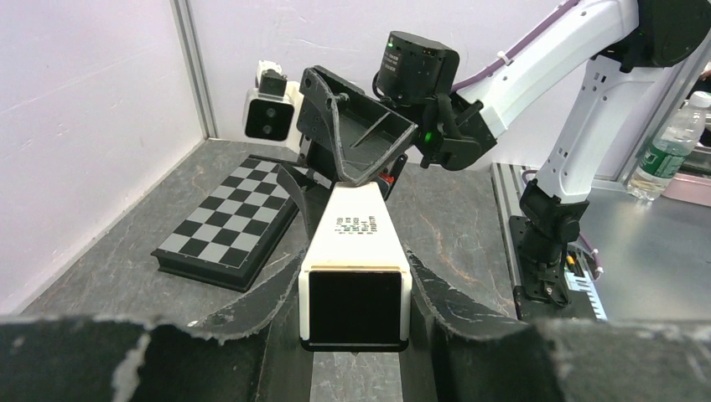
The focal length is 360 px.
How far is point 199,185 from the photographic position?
2.489 ft

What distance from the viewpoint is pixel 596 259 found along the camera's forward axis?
0.62 meters

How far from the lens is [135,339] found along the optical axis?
34 millimetres

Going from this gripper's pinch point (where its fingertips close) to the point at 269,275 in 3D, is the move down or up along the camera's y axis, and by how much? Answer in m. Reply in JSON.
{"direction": "down", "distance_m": 0.099}

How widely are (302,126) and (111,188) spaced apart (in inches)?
21.32

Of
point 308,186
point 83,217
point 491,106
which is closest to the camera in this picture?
point 308,186

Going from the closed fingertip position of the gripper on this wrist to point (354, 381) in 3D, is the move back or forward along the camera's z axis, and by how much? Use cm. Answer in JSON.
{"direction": "back", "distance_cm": 4.5}

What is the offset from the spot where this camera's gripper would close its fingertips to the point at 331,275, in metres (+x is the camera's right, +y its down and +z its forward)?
(-0.006, 0.001, -0.052)

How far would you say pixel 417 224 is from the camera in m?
0.69

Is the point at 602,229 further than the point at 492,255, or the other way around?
the point at 602,229

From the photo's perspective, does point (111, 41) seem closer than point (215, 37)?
Yes

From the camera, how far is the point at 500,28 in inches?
27.57

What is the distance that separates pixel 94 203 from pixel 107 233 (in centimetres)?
5.7

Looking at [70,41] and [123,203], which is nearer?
[70,41]

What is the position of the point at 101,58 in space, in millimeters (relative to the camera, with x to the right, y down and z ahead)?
(-446, -247, 614)

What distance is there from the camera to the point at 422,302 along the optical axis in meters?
0.08

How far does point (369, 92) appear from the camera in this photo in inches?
32.30

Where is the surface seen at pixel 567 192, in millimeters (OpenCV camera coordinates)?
(290, -14, 507)

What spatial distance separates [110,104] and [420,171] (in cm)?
62.7

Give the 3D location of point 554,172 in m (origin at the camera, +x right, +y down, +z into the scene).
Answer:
(0.276, -0.043, 0.515)

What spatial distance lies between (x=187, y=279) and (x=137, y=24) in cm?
49.5

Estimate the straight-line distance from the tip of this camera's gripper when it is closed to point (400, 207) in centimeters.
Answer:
58.5

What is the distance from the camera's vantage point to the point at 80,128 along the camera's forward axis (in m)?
0.59

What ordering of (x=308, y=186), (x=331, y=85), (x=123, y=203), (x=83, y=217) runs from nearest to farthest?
(x=331, y=85), (x=308, y=186), (x=83, y=217), (x=123, y=203)

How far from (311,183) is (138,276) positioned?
410 mm

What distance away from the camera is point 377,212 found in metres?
0.15

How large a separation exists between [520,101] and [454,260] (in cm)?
31.3
